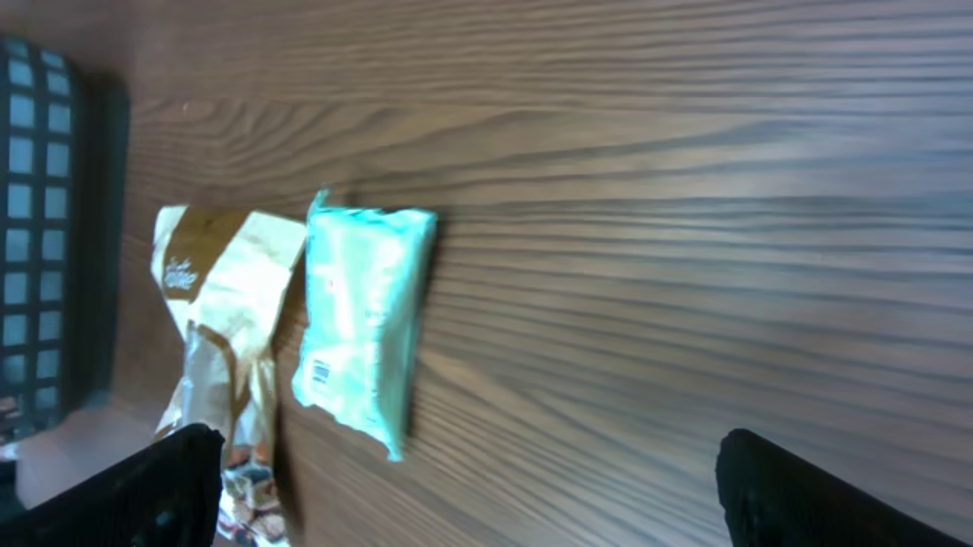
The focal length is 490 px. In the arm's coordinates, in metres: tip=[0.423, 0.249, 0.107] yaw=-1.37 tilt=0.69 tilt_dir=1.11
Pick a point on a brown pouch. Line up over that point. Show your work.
Brown pouch: at (224, 251)
Going straight down, the gripper lands at: (643, 354)
Gap right in the picture ≈ -0.240 m
Gap up in the picture ≈ 0.041 m
Picture right, in the arm's axes = (cos(yaw), sin(yaw)) = (cos(-1.37), sin(-1.37)) = (0.199, -0.980)
Picture up, in the arm's axes = (-sin(yaw), cos(yaw)) = (0.980, 0.199)
Move = gap right × picture right + gap up × picture up = -0.240 × (0.199, -0.980) + 0.041 × (0.980, 0.199) = (-0.008, 0.243) m
Goal = tip + move = (0.423, 0.249) + (-0.008, 0.243) = (0.415, 0.492) m
Length of the move = √((-0.008)² + 0.243²) = 0.243 m
Lined up before the move (within 0.02 m)? 0.243 ≥ 0.02, so no
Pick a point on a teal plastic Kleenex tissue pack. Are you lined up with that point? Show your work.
Teal plastic Kleenex tissue pack: at (370, 243)
Going straight down, the gripper lands at: (643, 354)
Gap right in the picture ≈ -0.119 m
Gap up in the picture ≈ 0.044 m
Picture right, in the arm's axes = (cos(yaw), sin(yaw)) = (cos(-1.37), sin(-1.37)) = (0.199, -0.980)
Picture up, in the arm's axes = (-sin(yaw), cos(yaw)) = (0.980, 0.199)
Move = gap right × picture right + gap up × picture up = -0.119 × (0.199, -0.980) + 0.044 × (0.980, 0.199) = (0.019, 0.125) m
Goal = tip + move = (0.423, 0.249) + (0.019, 0.125) = (0.442, 0.374) m
Length of the move = √(0.019² + 0.125²) = 0.126 m
Lined up (within 0.02 m)? 0.126 ≥ 0.02, so no
